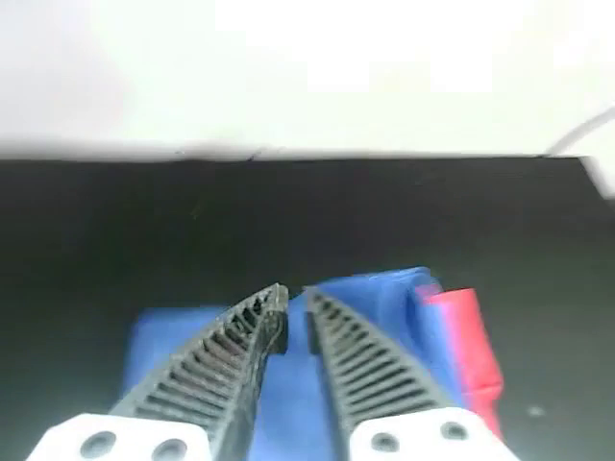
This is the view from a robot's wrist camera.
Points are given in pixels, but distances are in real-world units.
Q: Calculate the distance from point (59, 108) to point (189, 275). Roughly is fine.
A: 18 cm
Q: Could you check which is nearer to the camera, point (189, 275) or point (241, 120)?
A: point (189, 275)
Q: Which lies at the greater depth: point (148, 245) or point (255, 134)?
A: point (255, 134)
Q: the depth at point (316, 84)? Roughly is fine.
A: 36 cm
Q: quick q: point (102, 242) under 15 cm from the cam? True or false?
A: false
